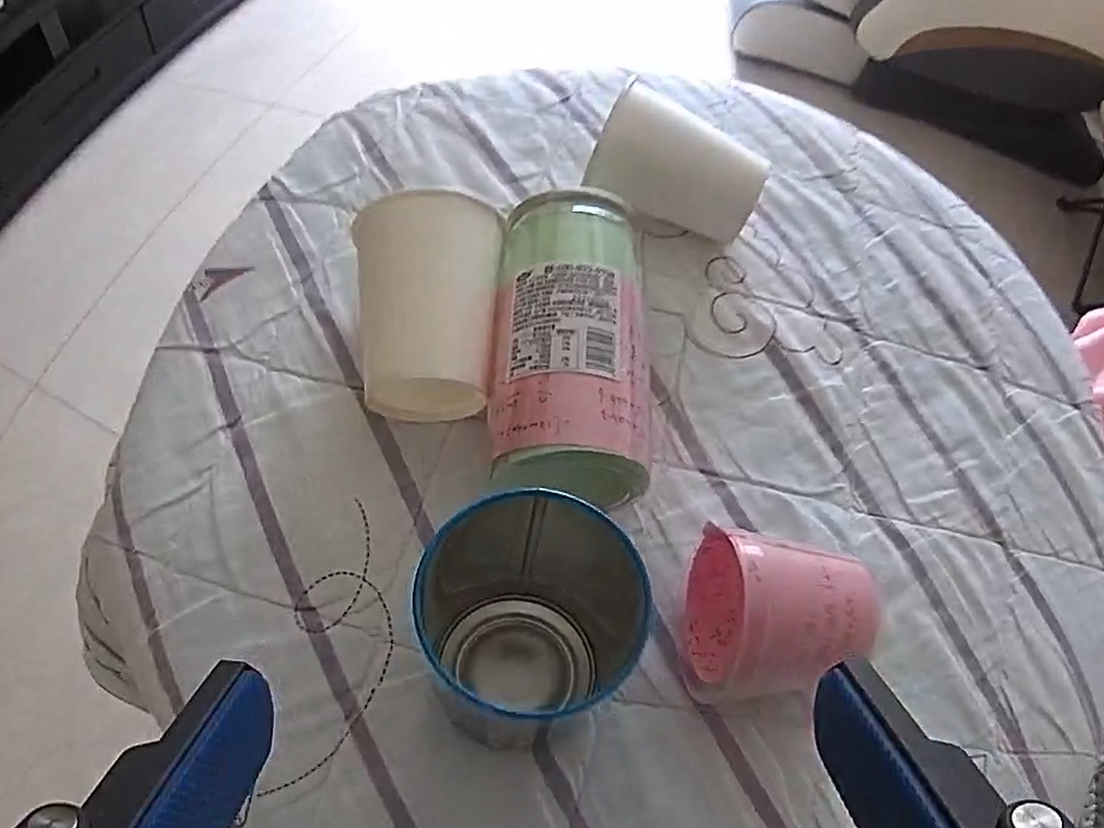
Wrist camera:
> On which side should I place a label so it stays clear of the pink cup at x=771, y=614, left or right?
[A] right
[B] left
B
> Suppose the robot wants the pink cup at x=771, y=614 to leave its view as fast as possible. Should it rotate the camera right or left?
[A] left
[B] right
A
